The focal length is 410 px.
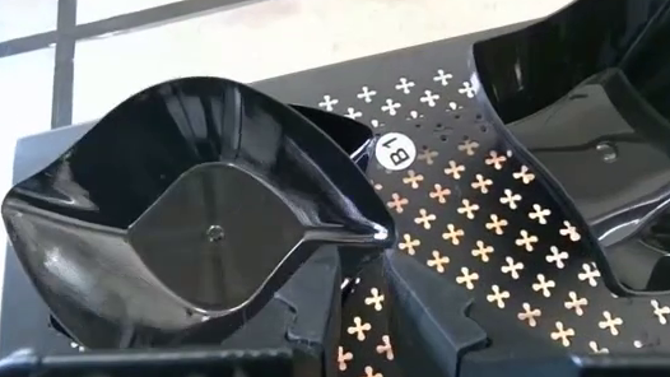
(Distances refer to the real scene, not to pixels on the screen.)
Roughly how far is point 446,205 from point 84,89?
1.580m

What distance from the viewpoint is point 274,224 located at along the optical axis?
13.6 centimetres

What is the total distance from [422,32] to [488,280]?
1.392 metres

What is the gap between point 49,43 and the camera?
1.484 m

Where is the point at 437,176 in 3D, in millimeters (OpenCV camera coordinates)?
(38, -4, 155)

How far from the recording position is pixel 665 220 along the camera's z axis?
0.465ft

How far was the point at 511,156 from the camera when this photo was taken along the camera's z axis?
0.156m

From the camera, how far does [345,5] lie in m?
1.454

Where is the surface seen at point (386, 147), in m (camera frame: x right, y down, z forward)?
(0.020, -0.016, 0.159)

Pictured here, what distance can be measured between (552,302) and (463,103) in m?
0.079

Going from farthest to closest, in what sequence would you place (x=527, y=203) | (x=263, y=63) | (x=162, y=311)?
(x=263, y=63) > (x=527, y=203) > (x=162, y=311)

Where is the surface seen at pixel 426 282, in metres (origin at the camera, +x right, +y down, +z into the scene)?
(0.019, 0.019, 0.084)

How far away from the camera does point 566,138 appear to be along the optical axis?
0.150m

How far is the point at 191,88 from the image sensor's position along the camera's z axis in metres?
0.136

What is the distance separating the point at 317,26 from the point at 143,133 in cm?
140.1

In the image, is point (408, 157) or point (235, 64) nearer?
point (408, 157)

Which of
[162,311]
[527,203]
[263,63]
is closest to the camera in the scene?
[162,311]

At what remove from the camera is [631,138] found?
148 mm

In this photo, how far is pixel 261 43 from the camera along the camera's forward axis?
141.8 cm

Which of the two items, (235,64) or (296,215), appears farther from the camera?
(235,64)

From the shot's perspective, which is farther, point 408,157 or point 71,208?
point 408,157

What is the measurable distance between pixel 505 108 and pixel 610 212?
0.050 m

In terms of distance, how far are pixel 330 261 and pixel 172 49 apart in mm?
1542
